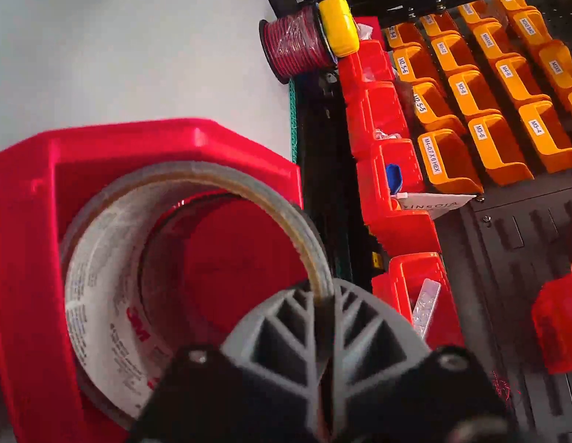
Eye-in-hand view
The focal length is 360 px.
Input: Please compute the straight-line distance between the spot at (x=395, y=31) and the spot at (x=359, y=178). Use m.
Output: 0.394 m
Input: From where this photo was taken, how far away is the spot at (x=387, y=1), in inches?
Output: 24.9 in
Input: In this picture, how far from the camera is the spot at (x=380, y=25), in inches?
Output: 23.6 in
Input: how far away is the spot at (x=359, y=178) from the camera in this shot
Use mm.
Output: 424 mm
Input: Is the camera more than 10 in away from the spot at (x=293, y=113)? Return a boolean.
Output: True
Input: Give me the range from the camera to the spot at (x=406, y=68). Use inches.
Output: 22.7 in
